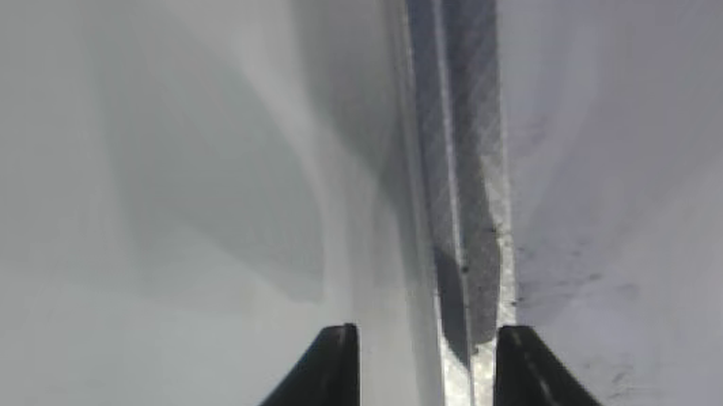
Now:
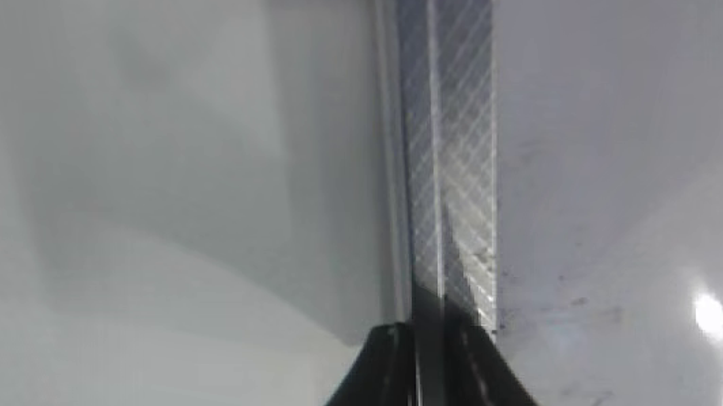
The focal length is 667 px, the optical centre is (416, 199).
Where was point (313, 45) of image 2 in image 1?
[344, 39]
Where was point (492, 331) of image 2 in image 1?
[513, 304]
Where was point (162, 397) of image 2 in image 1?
[212, 358]
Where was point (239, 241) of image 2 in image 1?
[280, 217]
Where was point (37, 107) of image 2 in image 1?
[105, 96]
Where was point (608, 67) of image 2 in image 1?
[619, 55]
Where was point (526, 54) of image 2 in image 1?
[539, 44]
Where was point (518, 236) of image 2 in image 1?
[535, 216]
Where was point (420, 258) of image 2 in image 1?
[438, 231]
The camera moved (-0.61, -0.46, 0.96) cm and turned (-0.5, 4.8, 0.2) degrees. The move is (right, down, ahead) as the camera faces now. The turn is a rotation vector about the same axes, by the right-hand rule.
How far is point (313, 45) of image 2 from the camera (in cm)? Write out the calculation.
In image 1: (344, 39)
Lens distortion: small
Without the rotation = (344, 39) rotated by (0.5, -4.8, -0.2) degrees = (286, 31)
Parallax in x = 286 - 313 = -27 px
Pixels from centre = 286 - 416 = -130 px
Depth = (focal length · move right - pixels from centre · move ahead) / parallax = (667 · (-0.61) - (-130) · 0.96) / (-27) = (-406.87 - (-124.8)) / (-27) = -282.07 / (-27) = 10.4 cm
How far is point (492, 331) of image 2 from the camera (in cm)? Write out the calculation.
In image 1: (513, 304)
Lens distortion: small
Without the rotation = (513, 304) rotated by (0.5, -4.8, -0.2) degrees = (457, 297)
Parallax in x = 457 - 492 = -35 px
Pixels from centre = 457 - 416 = 41 px
Depth = (focal length · move right - pixels from centre · move ahead) / parallax = (667 · (-0.61) - 41 · 0.96) / (-35) = (-406.87 - 39.36) / (-35) = -446.23 / (-35) = 12.7 cm
